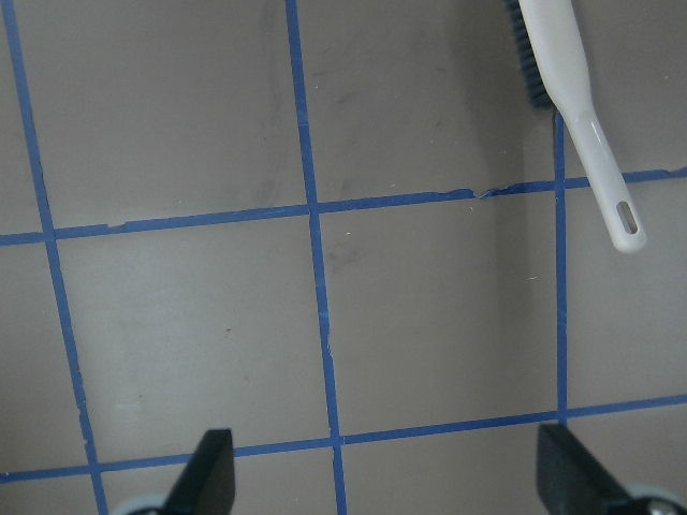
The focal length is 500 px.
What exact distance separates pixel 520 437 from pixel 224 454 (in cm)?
46.2

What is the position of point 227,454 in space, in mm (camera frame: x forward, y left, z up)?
(136, 34, -55)

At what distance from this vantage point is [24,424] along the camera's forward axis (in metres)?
0.49

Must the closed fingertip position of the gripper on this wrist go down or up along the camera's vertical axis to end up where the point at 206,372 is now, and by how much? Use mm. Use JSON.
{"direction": "down", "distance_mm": 57}

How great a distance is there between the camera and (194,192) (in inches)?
18.05

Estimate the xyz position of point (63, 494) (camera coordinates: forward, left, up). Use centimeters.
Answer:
(50.4, 29.3, -24.6)

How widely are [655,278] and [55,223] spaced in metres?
0.58

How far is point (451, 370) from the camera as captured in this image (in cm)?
50.4

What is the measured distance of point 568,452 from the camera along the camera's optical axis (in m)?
0.13

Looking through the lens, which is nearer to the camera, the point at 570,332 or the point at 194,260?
the point at 194,260

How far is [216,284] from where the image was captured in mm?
475

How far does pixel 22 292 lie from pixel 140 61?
0.794 feet

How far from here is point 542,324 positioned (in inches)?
19.73

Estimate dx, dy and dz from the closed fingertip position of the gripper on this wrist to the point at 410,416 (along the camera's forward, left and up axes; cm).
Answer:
(35.1, -5.1, -10.7)

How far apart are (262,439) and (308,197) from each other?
0.820 ft

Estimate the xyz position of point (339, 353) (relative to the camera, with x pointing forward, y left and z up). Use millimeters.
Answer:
(494, 10, -99)

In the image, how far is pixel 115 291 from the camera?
0.47 meters

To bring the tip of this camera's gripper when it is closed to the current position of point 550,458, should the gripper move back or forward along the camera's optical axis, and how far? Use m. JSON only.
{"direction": "back", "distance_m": 0.023}

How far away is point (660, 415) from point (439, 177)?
0.35 meters

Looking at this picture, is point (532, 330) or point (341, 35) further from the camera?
point (532, 330)

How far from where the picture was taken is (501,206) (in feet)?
1.57

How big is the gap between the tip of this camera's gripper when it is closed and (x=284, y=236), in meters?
0.33

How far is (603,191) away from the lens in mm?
399

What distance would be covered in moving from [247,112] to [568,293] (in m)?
0.36
